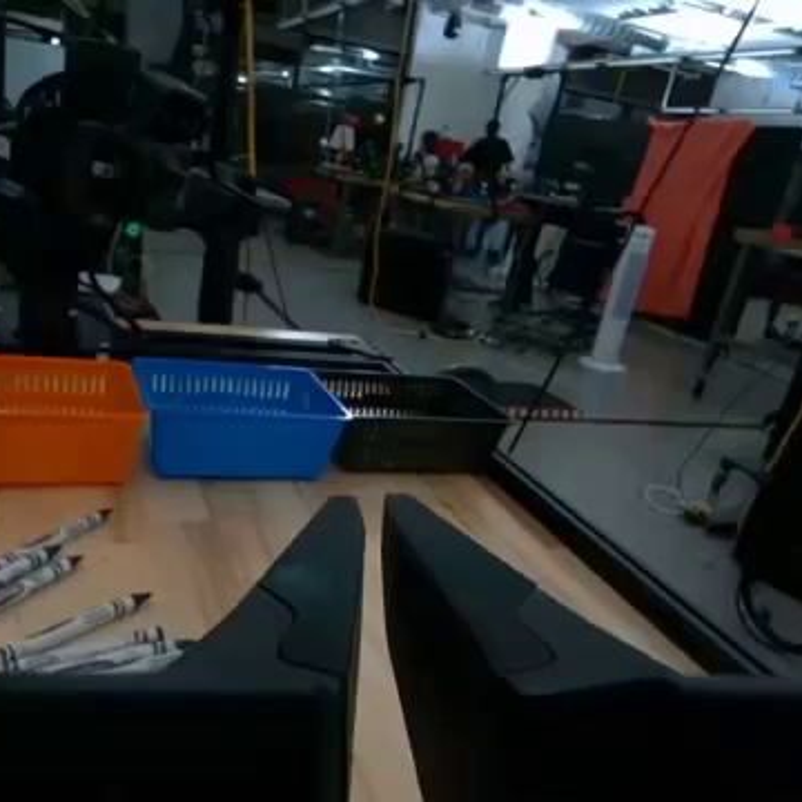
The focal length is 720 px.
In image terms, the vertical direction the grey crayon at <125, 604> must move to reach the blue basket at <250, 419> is up.
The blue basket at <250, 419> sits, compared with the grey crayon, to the right in the photo.
